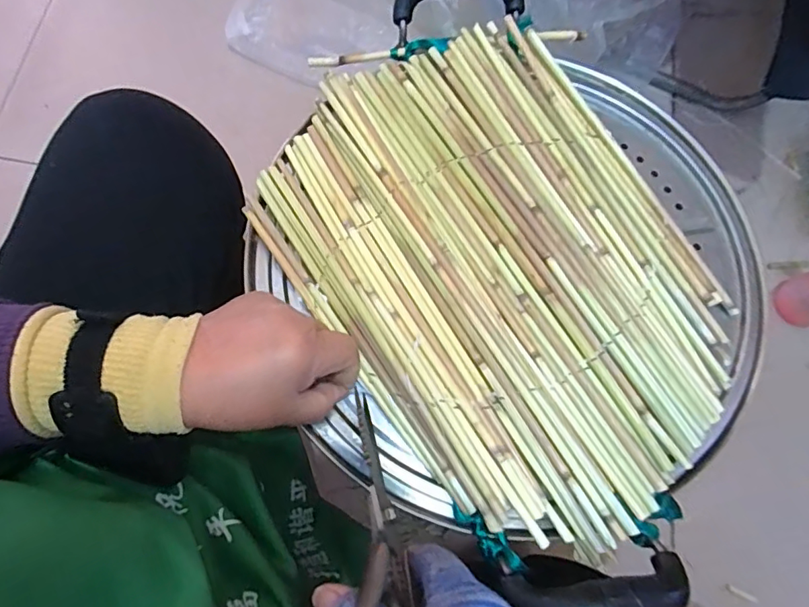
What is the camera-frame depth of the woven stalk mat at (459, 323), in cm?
36.0
